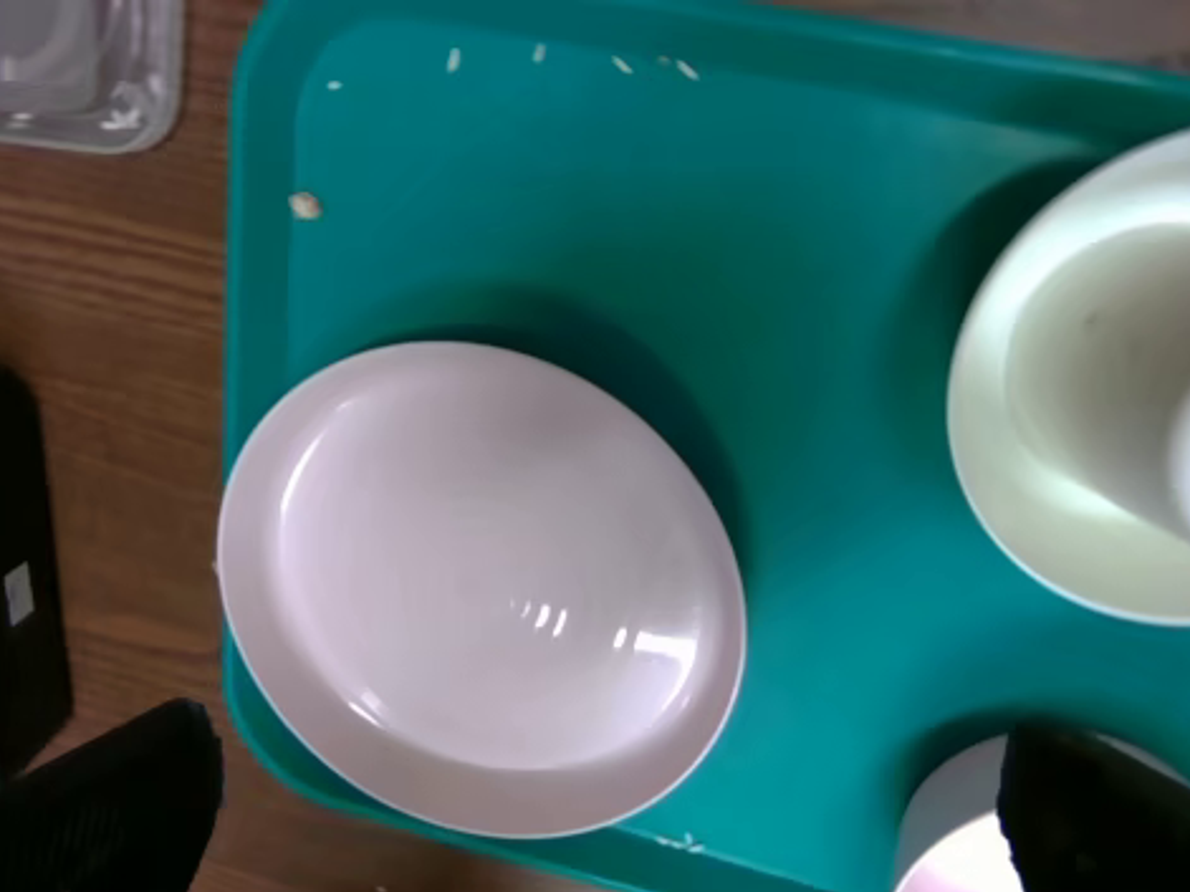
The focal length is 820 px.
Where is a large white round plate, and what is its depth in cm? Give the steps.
Location: (486, 607)
Edges: (288, 396), (676, 783)
Size in the image = √((676 - 288)² + (783 - 396)²) = 548 px
Actual size ≈ 18.5 cm
Distance from the camera = focal length · actual size / size in the image = 820 · 18.5 / 548 = 27.7 cm
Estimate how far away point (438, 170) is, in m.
0.253
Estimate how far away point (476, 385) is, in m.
0.265
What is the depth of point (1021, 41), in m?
0.217
